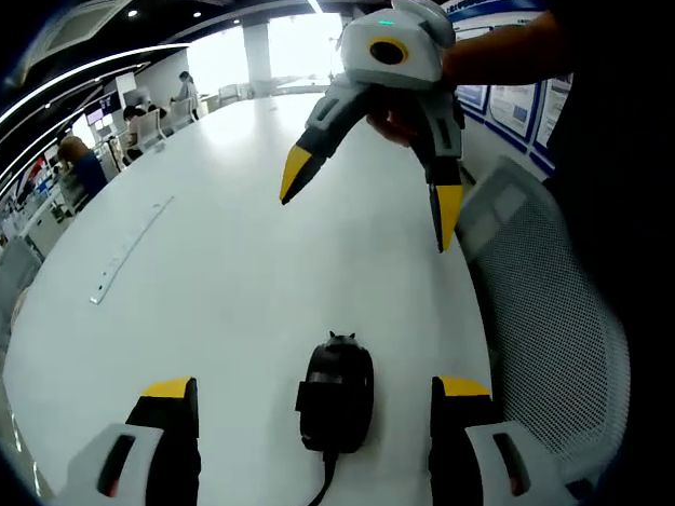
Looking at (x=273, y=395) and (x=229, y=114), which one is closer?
(x=273, y=395)

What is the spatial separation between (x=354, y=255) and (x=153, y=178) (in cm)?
66.5

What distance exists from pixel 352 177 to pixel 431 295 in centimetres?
29.0

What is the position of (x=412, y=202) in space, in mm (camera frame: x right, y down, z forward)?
(135, -93, 395)

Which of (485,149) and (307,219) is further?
(485,149)

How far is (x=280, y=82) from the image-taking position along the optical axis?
3595 mm

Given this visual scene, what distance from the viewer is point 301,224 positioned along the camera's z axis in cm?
34.2

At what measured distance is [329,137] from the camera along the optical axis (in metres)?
0.169

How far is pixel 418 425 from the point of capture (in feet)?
0.521

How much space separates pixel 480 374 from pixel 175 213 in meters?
0.559

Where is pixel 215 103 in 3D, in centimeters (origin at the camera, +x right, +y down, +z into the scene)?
(-251.0, -325.6, 358.8)

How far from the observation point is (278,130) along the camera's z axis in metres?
0.707

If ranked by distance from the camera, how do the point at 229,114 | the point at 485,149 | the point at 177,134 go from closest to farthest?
1. the point at 177,134
2. the point at 229,114
3. the point at 485,149

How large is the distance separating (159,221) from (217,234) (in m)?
0.173

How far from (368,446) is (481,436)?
122 mm

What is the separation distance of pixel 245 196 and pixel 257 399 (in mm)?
346

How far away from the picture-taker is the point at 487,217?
321mm

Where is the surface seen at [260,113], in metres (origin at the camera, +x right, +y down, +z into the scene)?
(-0.375, -0.713, 0.960)

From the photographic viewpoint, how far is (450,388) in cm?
8.2

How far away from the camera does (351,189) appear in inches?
16.40

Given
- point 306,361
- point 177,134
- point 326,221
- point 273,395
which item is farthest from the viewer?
point 177,134

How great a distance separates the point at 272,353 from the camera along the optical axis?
20.8 cm
